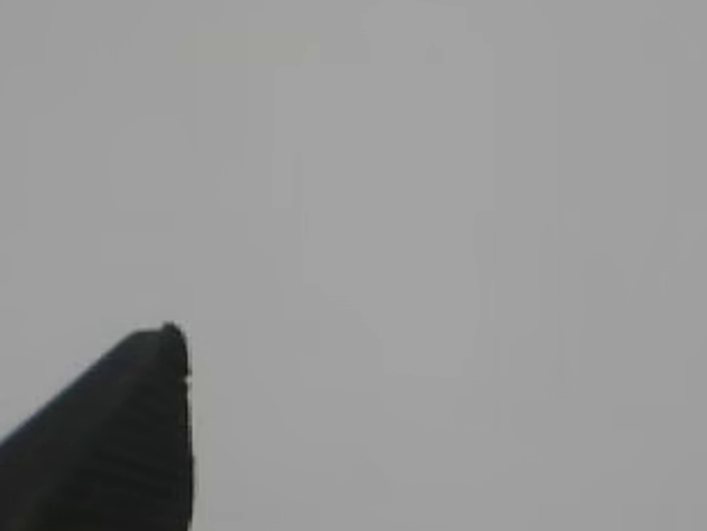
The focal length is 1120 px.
The picture puts the blank wall located at 467,37 at a depth of 425 millimeters.
The distance between the lens and the spot at pixel 197,113 is 480 millimeters.
In camera coordinates, the spot at pixel 497,154 has a depth of 440 millimeters.
The range from the camera to the spot at pixel 218,232 is 500 millimeters.
distance from the spot at pixel 497,154 to the blank wall located at 467,37 is roughly 48 millimeters
